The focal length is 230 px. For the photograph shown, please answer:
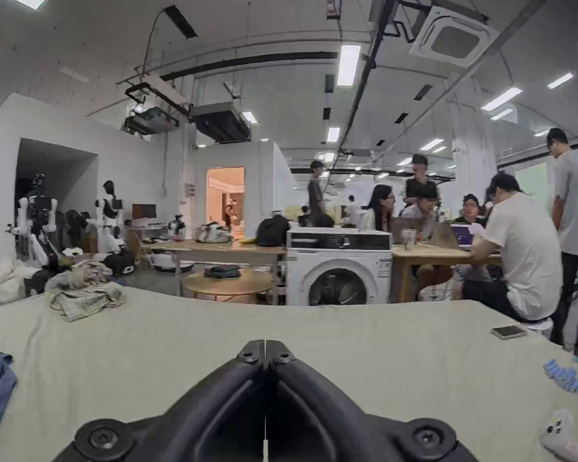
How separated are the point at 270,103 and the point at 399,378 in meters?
8.299

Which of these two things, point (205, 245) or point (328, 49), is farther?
point (328, 49)

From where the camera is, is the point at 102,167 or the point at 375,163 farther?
the point at 375,163

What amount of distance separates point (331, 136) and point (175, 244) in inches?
255.39

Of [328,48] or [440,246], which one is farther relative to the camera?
[328,48]

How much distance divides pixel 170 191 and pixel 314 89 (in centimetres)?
529.4

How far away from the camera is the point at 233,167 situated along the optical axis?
20.329 feet

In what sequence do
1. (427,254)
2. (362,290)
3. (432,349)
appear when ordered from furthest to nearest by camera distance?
(362,290) → (427,254) → (432,349)

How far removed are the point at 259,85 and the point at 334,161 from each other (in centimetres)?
359.8

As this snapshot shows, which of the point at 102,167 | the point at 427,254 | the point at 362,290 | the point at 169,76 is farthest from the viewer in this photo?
the point at 102,167

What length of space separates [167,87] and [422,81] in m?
6.837

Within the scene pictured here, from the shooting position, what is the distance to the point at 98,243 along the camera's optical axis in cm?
366.0

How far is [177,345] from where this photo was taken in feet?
1.705

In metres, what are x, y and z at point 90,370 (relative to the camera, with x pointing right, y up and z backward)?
(-0.424, -0.304, -0.319)

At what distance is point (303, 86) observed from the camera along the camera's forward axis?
6376mm

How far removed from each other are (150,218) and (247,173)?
2.826 m

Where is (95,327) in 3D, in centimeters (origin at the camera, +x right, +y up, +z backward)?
(-58.2, -29.4, -50.3)

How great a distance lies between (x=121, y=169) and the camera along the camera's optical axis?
4.278 meters

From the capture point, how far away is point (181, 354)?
478 mm

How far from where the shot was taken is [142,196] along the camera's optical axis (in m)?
4.973

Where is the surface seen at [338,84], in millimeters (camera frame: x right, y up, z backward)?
(970, 2685, -3732)

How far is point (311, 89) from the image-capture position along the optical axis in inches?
259.29

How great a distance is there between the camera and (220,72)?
5.309 meters
